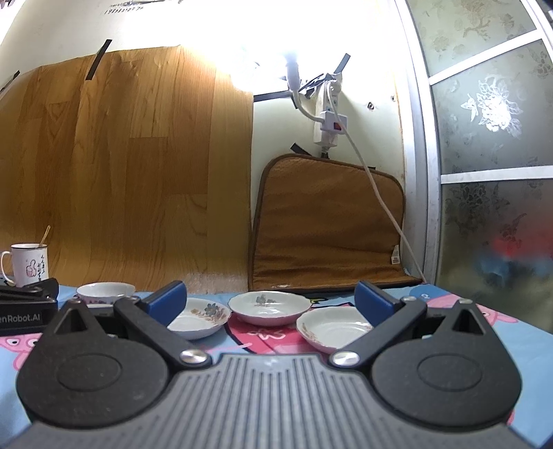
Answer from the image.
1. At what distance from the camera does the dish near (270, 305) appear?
39.1 centimeters
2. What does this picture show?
A black gripper reaches toward a table with a colourful cloth, several white dishes and a mug on it, with a wooden board and a brown padded item standing behind.
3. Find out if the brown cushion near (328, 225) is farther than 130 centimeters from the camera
nope
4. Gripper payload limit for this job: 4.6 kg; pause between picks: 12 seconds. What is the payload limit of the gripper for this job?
The payload limit is 4.6 kg.
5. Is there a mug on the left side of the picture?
Yes, there is a white mug on the left.
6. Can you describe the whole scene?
Several white dishes, some with dark floral patterns, sit on a blue and pink printed tablecloth, with a white mug at the left. Behind them are a wooden panel and a brown padded item against a pale wall, with a white cable hanging down in front. Frosted glass panels in a pale frame are on the right, and a black gripper fills the foreground.
